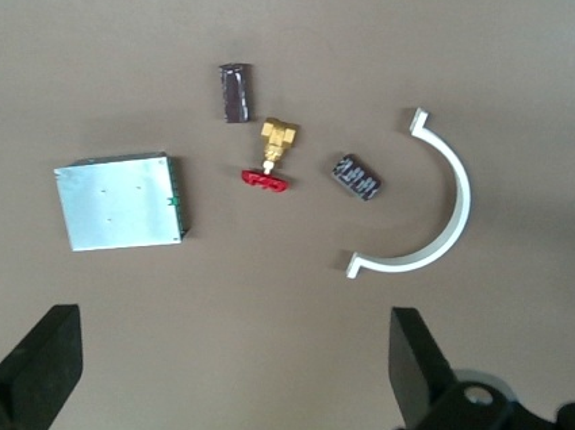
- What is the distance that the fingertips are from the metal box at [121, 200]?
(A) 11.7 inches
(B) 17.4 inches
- (B)
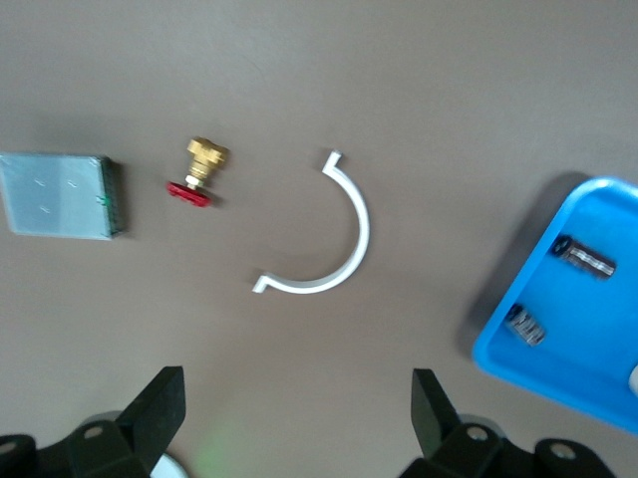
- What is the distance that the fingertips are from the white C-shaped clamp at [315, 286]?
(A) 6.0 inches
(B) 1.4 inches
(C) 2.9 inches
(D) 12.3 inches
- (D)
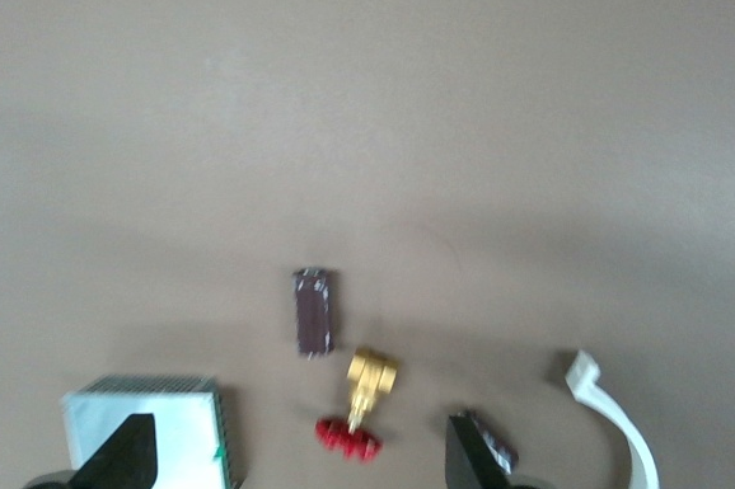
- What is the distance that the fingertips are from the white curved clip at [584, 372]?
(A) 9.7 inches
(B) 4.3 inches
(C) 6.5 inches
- (A)
